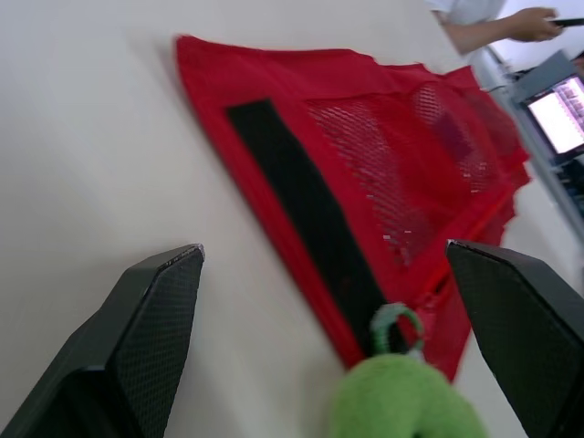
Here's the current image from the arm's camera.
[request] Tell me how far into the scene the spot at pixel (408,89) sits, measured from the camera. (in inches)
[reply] It's about 9.4 in away.
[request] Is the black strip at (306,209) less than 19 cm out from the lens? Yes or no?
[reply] Yes
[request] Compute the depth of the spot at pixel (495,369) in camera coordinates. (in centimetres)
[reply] Roughly 8.0 cm.
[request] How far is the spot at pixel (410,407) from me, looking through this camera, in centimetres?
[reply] Somewhere near 9.2 cm.
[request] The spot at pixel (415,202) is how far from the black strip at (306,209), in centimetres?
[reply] Estimated: 8.4 cm.
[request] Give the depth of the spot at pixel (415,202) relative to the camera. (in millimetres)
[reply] 181 mm, roughly.
